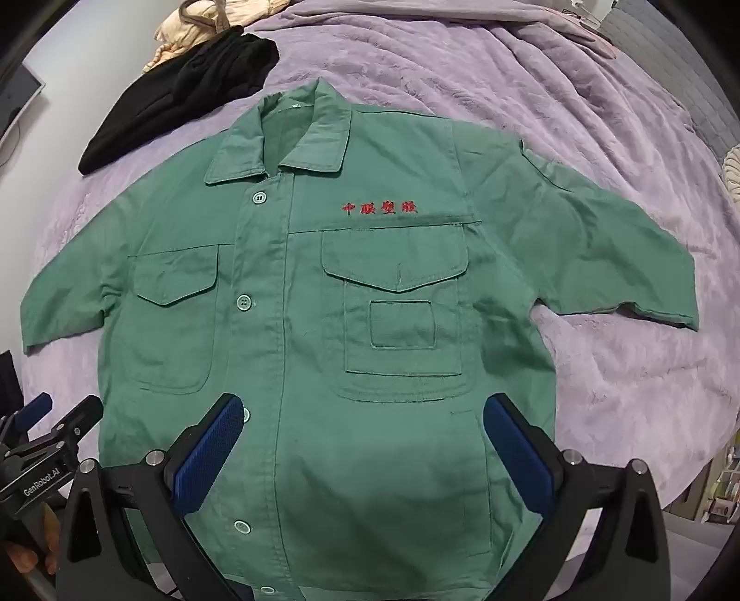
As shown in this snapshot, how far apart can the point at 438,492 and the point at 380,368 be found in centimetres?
11.8

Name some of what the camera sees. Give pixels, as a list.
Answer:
- cream garment [194, 27]
- rumpled purple blanket [555, 69]

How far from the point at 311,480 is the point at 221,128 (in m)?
0.458

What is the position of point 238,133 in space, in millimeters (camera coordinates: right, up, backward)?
(-165, 237, -292)

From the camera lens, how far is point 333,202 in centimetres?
28.0

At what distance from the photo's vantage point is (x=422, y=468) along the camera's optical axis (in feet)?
0.652

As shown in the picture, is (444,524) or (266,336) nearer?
(444,524)

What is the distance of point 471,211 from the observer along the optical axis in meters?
0.262

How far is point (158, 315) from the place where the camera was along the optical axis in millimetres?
268

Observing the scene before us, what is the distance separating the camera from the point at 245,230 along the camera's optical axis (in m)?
0.277

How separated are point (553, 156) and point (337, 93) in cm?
30.1

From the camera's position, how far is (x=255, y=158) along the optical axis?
28.8cm

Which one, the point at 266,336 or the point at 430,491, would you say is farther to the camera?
the point at 266,336

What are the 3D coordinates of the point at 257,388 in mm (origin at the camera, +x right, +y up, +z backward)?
(-97, -67, -242)

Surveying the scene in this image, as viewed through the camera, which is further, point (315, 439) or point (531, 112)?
point (531, 112)

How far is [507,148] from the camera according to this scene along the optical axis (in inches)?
10.50

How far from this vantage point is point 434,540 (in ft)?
0.584

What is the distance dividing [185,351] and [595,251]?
477 millimetres
